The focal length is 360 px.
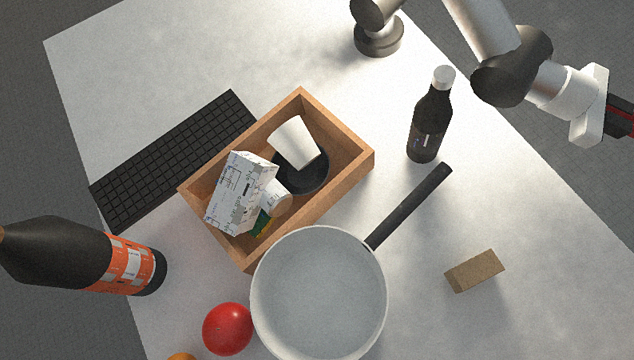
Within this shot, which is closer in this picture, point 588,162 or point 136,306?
point 136,306

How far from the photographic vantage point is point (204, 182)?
674 mm

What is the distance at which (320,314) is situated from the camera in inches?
23.82

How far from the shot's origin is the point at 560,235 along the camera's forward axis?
0.603m

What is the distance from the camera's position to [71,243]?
1.512 feet

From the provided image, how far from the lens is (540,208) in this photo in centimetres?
62.3

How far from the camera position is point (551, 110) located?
1.776 ft

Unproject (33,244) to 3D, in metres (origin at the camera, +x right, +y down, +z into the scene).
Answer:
(-0.332, 0.075, 0.429)

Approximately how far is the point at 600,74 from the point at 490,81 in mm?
184

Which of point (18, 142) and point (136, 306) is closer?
point (136, 306)

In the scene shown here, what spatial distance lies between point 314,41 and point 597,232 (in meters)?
0.670

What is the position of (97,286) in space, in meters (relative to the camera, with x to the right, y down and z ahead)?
(-0.320, 0.154, 0.531)

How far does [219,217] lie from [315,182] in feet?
0.638

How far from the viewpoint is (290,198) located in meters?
0.620

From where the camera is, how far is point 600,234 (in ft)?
1.950

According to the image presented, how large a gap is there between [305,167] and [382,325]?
0.331m

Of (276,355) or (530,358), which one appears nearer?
(276,355)
